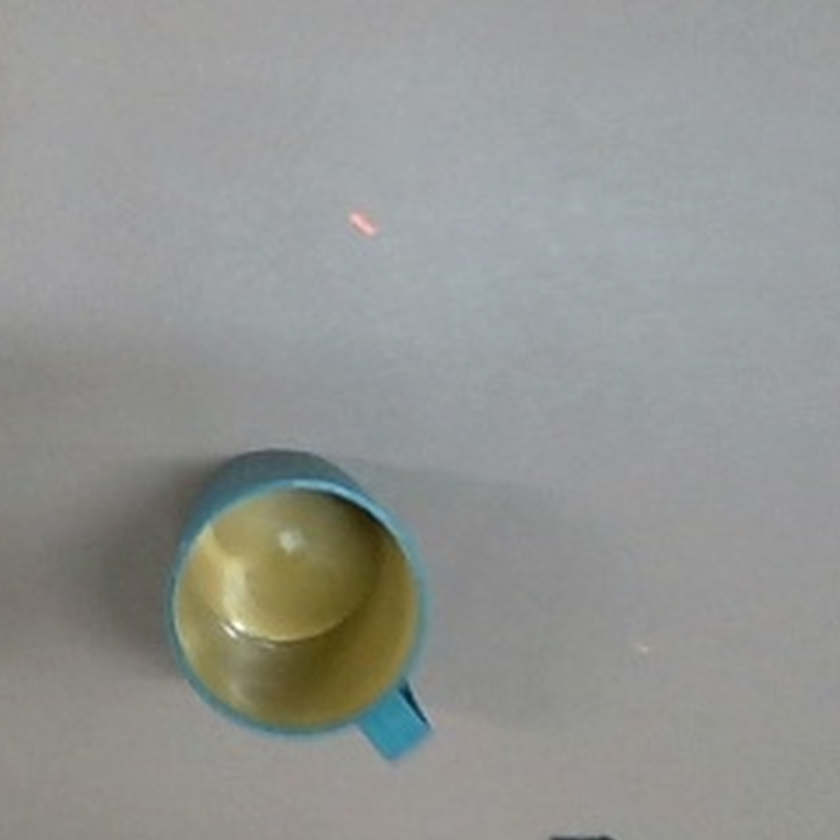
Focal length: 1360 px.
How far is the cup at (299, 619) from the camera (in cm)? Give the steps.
Actual size ≈ 9.8 cm
Edge pixels: (299, 453), (299, 733)
Size in the image = 733 − 453 = 280 px
Depth = focal length × actual size / size in the image = 1360 × 9.8 / 280 = 47.6 cm
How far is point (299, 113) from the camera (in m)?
0.505
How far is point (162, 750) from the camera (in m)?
0.519
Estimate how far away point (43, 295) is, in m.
0.509
